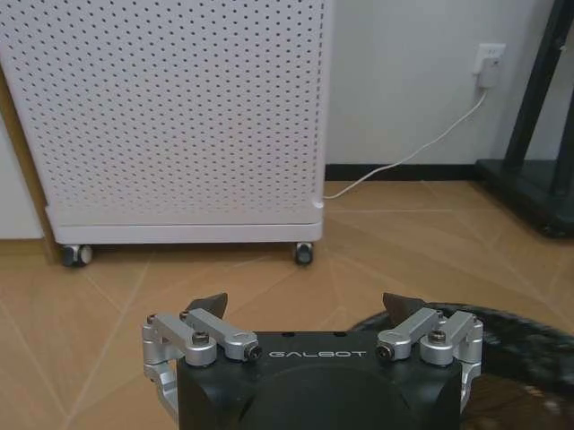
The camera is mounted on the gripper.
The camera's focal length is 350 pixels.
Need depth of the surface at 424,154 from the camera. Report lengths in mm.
I'd estimate 1170 mm.

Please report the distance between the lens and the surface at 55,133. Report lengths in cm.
59.7 cm, roughly.

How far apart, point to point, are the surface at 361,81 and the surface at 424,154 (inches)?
I'd say 12.8 in.

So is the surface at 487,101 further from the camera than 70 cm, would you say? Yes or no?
Yes

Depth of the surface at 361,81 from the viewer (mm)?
About 1051 mm.

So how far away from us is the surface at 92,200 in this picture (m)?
About 0.660 m from the camera.

